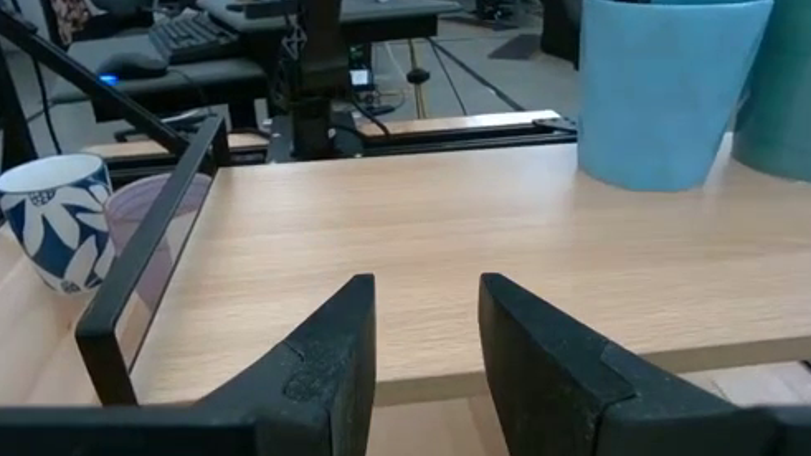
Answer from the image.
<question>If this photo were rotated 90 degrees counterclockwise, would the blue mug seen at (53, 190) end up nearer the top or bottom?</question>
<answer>bottom</answer>
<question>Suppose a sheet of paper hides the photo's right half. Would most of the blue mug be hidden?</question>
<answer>no</answer>
